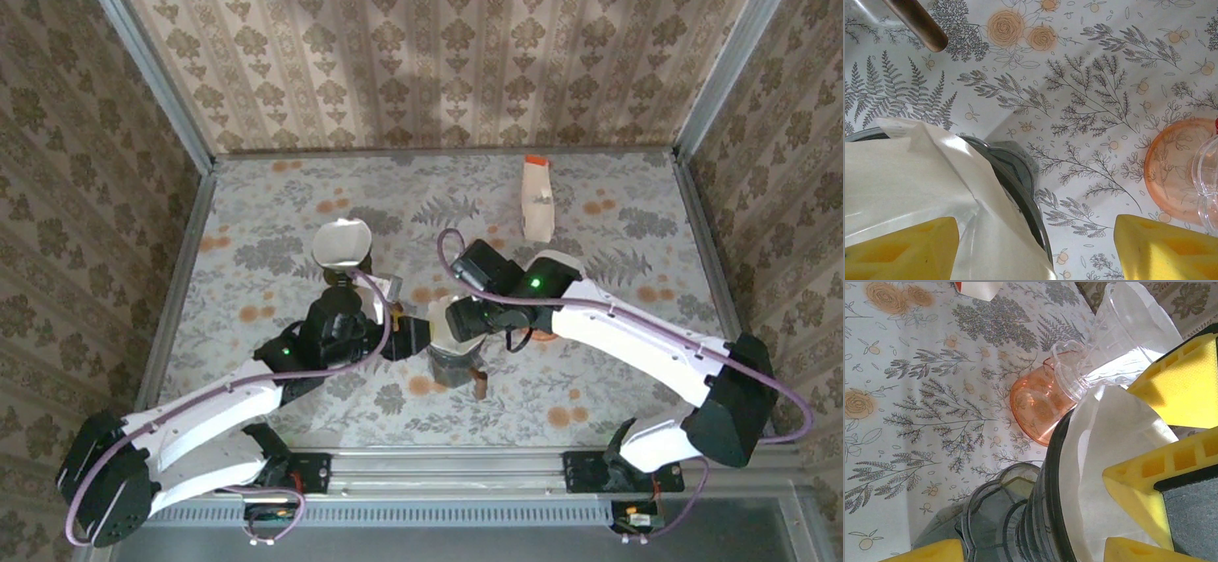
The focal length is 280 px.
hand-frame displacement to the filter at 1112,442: Right: 4.0 centimeters, then up: 1.4 centimeters, then forward: 5.9 centimeters.
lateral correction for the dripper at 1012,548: Left.
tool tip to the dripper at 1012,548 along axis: 4.5 centimeters.
